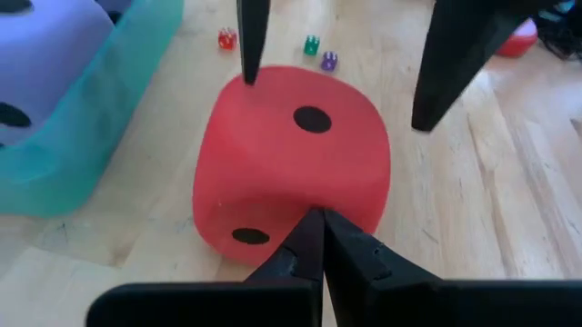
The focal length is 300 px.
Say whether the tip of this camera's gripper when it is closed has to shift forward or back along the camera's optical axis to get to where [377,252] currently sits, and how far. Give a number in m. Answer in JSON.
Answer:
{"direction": "back", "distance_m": 0.040}

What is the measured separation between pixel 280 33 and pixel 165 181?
209 mm

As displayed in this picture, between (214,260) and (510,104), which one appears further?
(510,104)

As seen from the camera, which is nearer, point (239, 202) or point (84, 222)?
point (239, 202)

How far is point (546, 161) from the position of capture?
11.28 inches

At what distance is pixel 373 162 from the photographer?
0.399ft

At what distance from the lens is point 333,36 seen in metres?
0.332

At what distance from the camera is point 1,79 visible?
11.4cm

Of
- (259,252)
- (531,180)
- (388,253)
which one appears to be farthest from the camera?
(531,180)

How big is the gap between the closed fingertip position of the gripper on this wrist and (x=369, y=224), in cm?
2.5

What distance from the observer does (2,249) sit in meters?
0.143

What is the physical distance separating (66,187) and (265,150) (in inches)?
4.19

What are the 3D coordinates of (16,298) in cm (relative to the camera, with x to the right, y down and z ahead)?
(-12.6, 6.0, 13.3)

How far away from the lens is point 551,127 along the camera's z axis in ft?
1.067

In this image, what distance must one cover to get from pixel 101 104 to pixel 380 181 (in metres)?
0.151

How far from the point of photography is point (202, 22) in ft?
0.959

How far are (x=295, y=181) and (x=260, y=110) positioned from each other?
36 millimetres

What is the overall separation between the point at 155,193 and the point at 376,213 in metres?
0.130

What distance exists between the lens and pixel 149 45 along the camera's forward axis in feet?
0.703

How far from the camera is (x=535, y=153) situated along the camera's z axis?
0.949ft

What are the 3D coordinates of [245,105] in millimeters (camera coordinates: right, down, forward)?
(-20, -25, 123)

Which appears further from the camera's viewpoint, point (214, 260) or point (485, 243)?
point (485, 243)

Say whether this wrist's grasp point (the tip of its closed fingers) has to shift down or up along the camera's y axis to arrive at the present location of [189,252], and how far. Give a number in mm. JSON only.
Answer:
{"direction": "down", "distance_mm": 29}

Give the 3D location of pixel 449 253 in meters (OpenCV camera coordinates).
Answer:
(0.107, 0.060, 0.199)

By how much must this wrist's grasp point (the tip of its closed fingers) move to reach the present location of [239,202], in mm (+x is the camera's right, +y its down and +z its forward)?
(-31, -5, 5)

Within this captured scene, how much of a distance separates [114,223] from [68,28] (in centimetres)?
9.9

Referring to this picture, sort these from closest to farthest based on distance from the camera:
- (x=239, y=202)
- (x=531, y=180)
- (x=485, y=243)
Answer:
(x=239, y=202) → (x=485, y=243) → (x=531, y=180)
